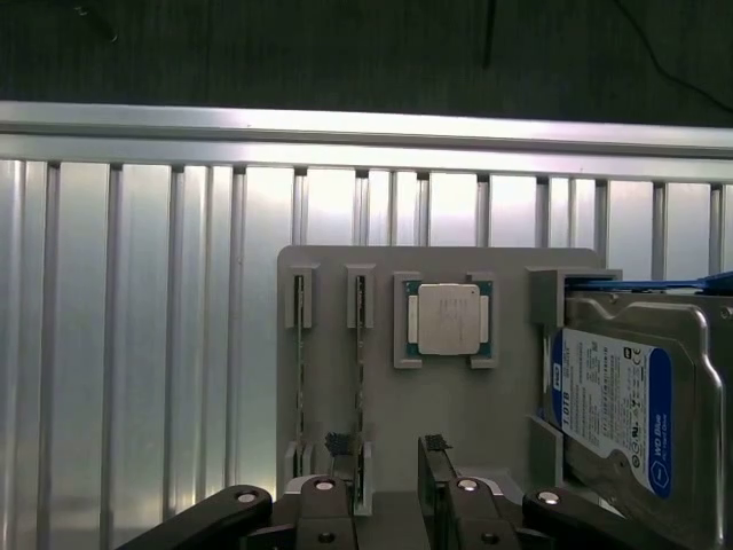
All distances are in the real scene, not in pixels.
* **the point at column 239, row 191 → the point at column 184, row 429 length:** 16 centimetres
* **the point at column 127, row 288 → the point at column 685, row 99 length:** 143 centimetres
* **the point at column 249, row 393 → the point at column 651, row 360 length:** 22 centimetres
* **camera-to-point at column 249, row 393 distance:** 29 centimetres
* **range offset the point at column 127, row 288 behind the point at column 651, row 360:** 11 centimetres
